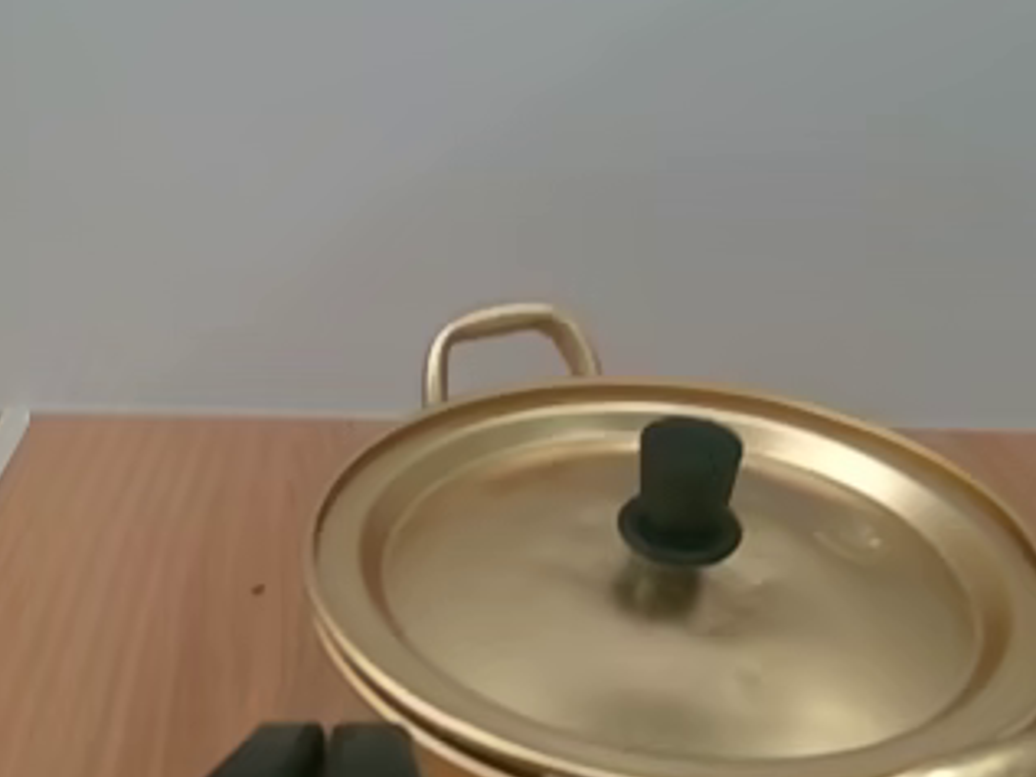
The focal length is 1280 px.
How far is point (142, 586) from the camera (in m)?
0.397
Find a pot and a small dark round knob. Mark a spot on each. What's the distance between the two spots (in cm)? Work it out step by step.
Pot: at (714, 651), depth ≈ 25.6 cm
Small dark round knob: at (678, 520), depth ≈ 27.9 cm
Gap in the image plane ≈ 2.6 cm
Depth gap = 27.9 − 25.6 = 2.3 cm
Distance = √(gap in the image plane² + depth gap²) = √(2.6² + 2.3²) = 3.5 cm
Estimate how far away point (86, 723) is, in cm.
34.0
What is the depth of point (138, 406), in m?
0.495
